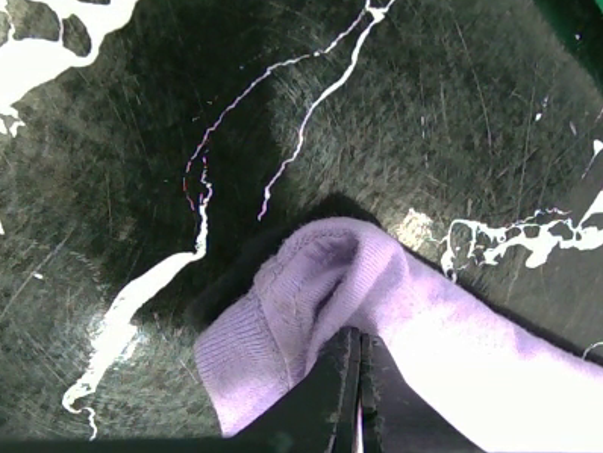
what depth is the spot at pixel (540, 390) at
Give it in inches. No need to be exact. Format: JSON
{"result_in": 7}
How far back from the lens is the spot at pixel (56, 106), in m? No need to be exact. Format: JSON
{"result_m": 0.11}
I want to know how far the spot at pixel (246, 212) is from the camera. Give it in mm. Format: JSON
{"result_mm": 130}
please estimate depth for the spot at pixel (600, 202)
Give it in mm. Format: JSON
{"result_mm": 155}
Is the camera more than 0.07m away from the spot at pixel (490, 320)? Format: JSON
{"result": true}
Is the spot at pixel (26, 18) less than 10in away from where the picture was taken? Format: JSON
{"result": true}
